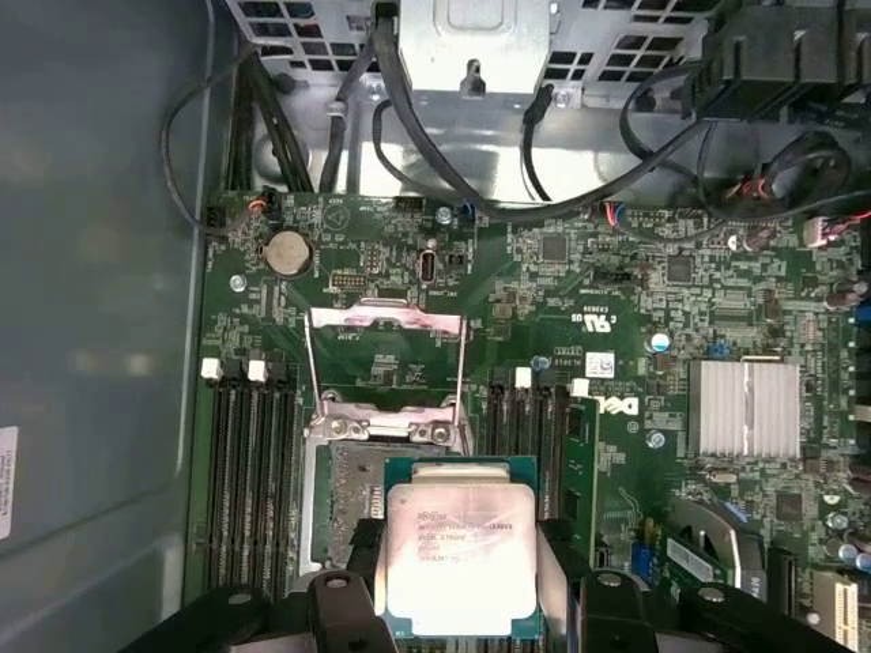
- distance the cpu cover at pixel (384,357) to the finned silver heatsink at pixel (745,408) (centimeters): 16.0
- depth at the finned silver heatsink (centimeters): 23.2
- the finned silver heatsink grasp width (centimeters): 4.6
